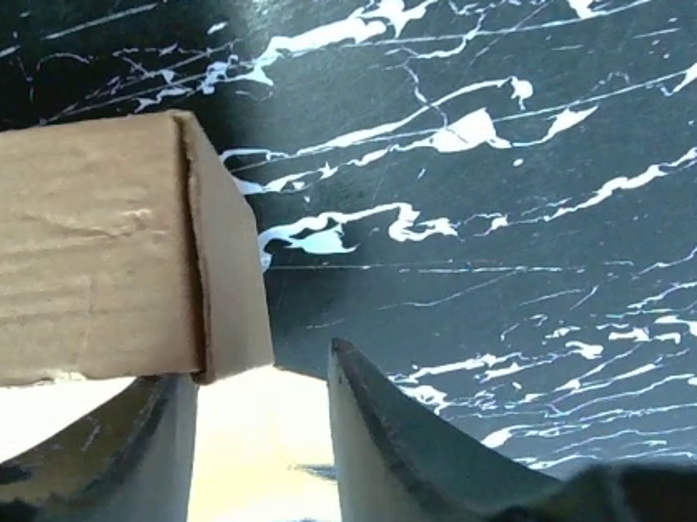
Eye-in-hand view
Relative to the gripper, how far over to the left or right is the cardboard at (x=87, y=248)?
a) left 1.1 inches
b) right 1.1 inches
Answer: a)
